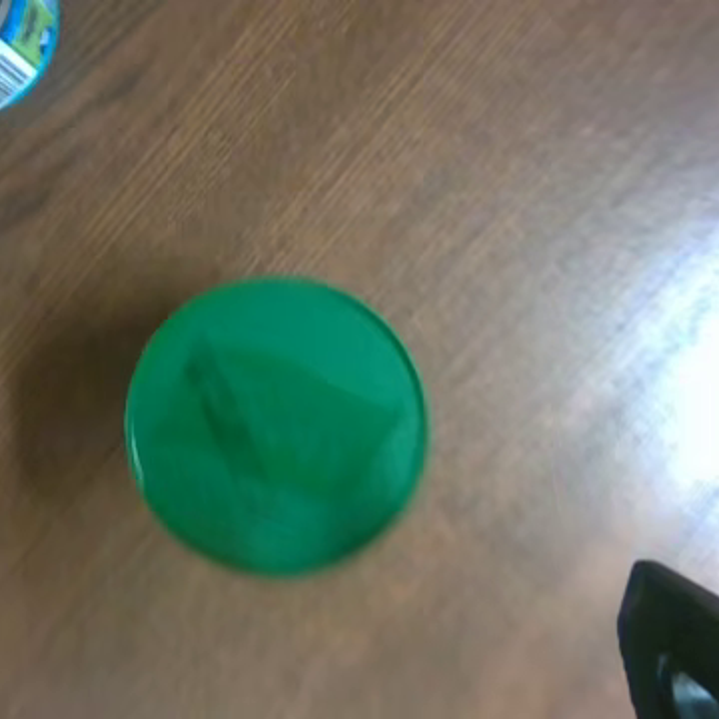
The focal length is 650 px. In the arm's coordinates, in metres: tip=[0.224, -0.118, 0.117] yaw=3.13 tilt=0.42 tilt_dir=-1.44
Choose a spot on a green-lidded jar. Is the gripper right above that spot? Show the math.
Green-lidded jar: at (276, 398)
Spot straight below the gripper: (302, 517)
Gap right in the image ≈ -0.005 m
Gap up in the image ≈ 0.026 m
Image right, in the arm's axes = (cos(yaw), sin(yaw)) = (cos(3.13), sin(3.13)) = (-1.000, 0.012)
Image up, in the arm's axes = (-sin(yaw), cos(yaw)) = (-0.012, -1.000)
Move = gap right × image right + gap up × image up = -0.005 × (-1.000, 0.012) + 0.026 × (-0.012, -1.000) = (0.005, -0.026) m
Goal = tip + move = (0.224, -0.118) + (0.005, -0.026) = (0.229, -0.144) m
Length of the move = √(0.005² + (-0.026)²) = 0.026 m
Lined up (within 0.02 m)? 0.026 ≥ 0.02, so no
